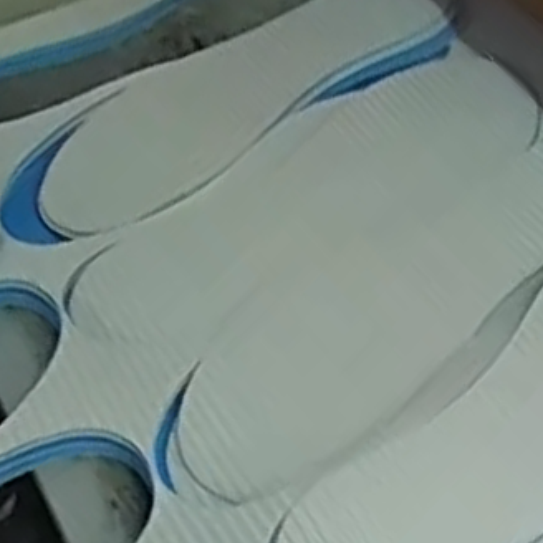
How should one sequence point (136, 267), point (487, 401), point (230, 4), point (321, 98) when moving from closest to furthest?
point (487, 401) < point (136, 267) < point (321, 98) < point (230, 4)

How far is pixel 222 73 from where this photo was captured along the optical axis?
1.858 ft

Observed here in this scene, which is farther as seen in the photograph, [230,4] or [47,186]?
[230,4]

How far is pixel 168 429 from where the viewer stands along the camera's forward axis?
0.457 meters

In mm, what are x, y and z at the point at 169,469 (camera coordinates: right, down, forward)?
(-41, 79, 447)

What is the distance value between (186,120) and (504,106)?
16.5 cm

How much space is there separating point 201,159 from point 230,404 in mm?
128

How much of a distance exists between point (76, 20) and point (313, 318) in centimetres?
23.8

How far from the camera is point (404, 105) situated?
568mm

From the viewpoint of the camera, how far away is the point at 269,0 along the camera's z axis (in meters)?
0.667

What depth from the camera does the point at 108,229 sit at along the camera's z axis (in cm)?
52.0

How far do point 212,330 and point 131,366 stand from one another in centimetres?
4.0

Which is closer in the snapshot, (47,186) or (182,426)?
(182,426)

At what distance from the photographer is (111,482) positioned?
0.460 m

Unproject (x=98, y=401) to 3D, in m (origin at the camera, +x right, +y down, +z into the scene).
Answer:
(-0.071, 0.053, 0.456)

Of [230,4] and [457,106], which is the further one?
[230,4]

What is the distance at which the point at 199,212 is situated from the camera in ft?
1.722

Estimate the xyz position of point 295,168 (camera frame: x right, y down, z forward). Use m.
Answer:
(0.012, -0.051, 0.544)

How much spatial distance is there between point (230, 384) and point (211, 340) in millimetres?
22

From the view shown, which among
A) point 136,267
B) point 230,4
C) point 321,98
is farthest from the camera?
point 230,4

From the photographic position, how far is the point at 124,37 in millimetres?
625

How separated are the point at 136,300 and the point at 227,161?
8.9cm

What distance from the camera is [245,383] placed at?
1.569 feet
